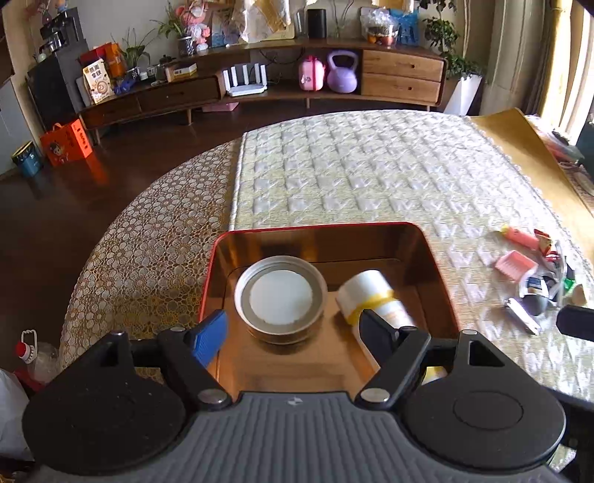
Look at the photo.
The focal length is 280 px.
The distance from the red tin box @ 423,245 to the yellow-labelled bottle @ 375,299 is 7cm.
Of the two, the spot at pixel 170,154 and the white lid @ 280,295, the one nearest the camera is the white lid @ 280,295.
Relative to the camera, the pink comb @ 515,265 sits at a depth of 25cm.
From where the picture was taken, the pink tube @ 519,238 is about 28cm away.
